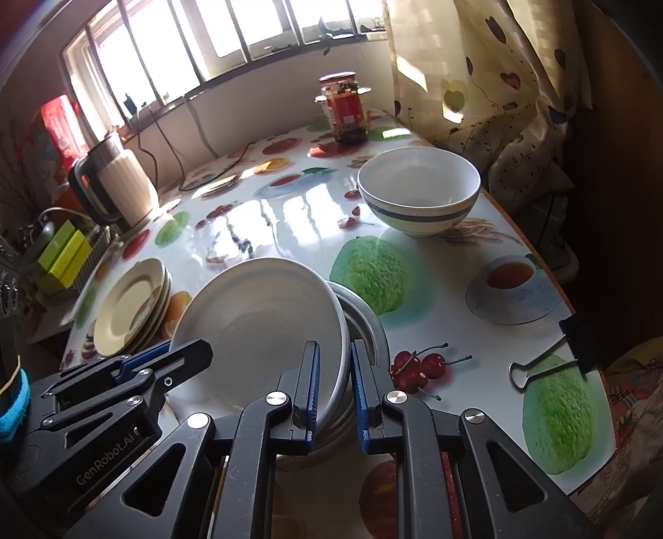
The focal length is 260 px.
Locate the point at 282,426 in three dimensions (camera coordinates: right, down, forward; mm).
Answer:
(-15, 45, 69)

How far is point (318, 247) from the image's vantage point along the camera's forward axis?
258 mm

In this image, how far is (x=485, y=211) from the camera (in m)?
0.233

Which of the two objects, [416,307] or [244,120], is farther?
[244,120]

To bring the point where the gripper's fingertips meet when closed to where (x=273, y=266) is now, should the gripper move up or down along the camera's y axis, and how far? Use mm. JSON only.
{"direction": "up", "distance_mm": 45}

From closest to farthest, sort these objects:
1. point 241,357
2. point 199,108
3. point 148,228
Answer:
1. point 241,357
2. point 148,228
3. point 199,108

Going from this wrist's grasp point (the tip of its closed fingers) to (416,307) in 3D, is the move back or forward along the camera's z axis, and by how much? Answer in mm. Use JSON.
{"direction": "forward", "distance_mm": 60}

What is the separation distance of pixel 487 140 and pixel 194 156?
2.485ft

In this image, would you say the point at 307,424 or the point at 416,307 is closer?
the point at 307,424

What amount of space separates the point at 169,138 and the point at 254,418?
796 mm

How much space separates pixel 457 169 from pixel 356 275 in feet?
0.469

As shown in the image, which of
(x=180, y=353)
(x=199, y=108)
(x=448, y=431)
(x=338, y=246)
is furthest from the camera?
(x=199, y=108)

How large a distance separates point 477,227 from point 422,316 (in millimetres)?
118

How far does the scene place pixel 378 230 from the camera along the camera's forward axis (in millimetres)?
253

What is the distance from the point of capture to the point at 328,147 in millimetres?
428

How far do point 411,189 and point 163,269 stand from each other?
292 millimetres

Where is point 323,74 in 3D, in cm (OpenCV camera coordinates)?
(-1.8, -52.1, 48.6)

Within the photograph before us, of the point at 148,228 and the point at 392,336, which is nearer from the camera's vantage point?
the point at 392,336

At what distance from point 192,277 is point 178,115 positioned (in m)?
0.564

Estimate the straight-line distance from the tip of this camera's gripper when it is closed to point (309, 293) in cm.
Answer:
3.4

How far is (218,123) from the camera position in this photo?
1.799 feet

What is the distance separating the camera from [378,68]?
477 mm

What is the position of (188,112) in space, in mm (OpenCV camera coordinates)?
(-390, -463, 504)

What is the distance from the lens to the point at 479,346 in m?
0.156

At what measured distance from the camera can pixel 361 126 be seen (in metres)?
0.389

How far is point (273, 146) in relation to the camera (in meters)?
0.516

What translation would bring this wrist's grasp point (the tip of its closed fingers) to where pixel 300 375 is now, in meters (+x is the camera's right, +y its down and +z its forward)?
(-0.013, -0.001, -0.037)
